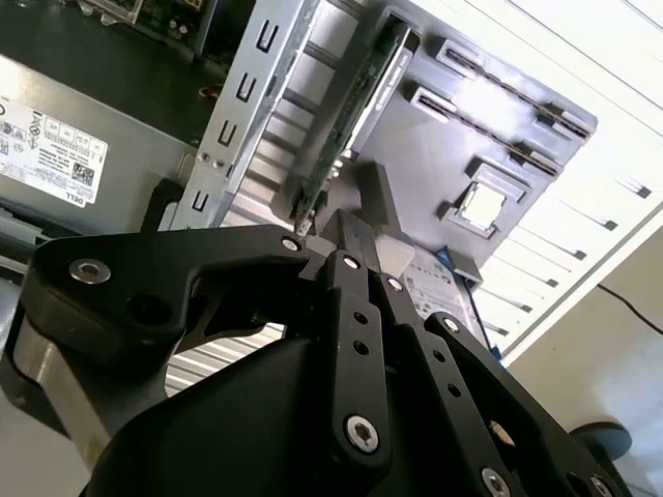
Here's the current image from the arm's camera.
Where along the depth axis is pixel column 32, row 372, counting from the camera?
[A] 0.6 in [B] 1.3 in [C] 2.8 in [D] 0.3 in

C

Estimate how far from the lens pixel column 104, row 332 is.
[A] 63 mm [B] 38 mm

A

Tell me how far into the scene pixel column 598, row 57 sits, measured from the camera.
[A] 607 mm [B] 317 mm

B

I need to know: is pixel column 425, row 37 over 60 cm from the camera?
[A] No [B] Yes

A

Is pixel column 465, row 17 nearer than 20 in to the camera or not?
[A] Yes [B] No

A

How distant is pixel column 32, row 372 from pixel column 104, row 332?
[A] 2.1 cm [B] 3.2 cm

A

